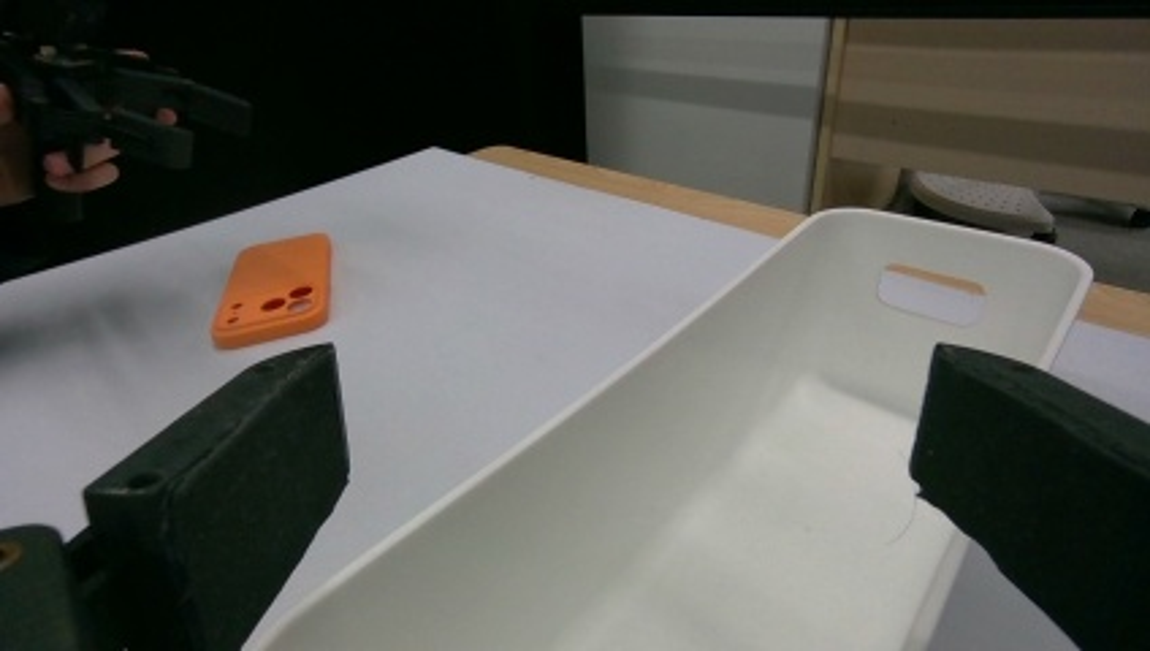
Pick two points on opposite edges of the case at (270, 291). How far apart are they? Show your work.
Actual size ≈ 7.6 cm
Endpoints: (221, 301), (330, 279)
Size in the image = sqrt((330 - 221)^2 + (301 - 279)^2) = 111 px
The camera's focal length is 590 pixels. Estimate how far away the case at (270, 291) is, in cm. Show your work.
Depth = focal length * actual size / size in the image = 590 * 7.6 / 111 = 40.4 cm
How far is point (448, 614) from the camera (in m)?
0.15
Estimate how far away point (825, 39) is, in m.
1.32
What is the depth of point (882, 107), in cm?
132.5
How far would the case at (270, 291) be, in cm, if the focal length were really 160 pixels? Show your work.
Depth = focal length * actual size / size in the image = 160 * 7.6 / 111 = 11.0 cm
